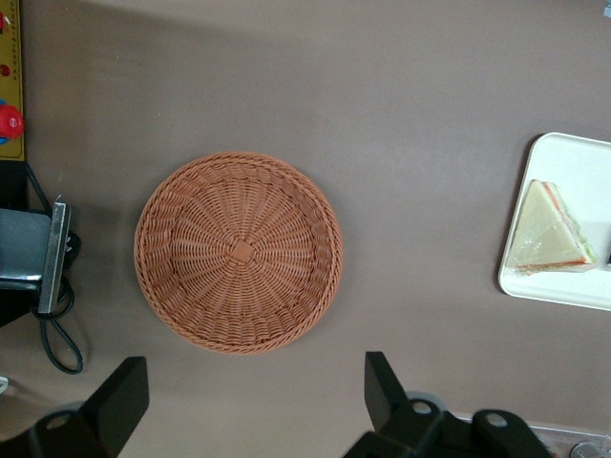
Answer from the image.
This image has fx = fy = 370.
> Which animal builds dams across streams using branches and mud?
The beaver
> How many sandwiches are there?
There is one sandwich.
> If I'm looking through this camera, how far away is the basket located at [240, 252] (millimetres)?
565
> Need to know the nearer one: the tray located at [558, 289] or the sandwich located at [553, 230].
sandwich
> For the log: distance between the sandwich located at [553, 230] and the spot at pixel [427, 216] (millimetres)?
176
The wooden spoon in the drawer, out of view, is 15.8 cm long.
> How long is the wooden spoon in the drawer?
The wooden spoon is 15.8 cm long.
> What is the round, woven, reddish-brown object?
It is a shallow wicker basket.
> The spot at pixel [368, 185] — depth (millimetres)?
571
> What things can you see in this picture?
I can see a round wicker basket, a sandwich on a white tray, a yellow panel with red buttons, a black cable and black gripper parts.
